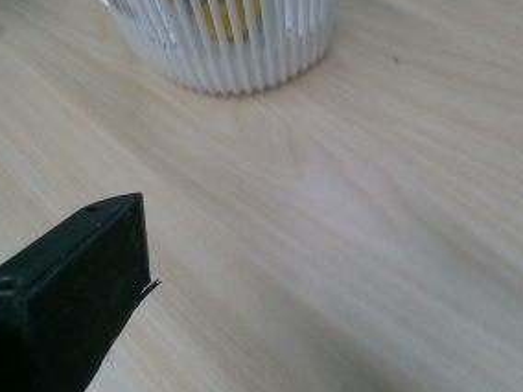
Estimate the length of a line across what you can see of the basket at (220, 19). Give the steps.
Physical size ~ 12.1 cm
Edge pixels: (118, 24), (332, 24)
Apparent size = 332 - 118 = 214 px
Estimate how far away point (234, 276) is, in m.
0.179
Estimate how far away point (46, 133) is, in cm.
23.3
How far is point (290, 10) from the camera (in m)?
0.206
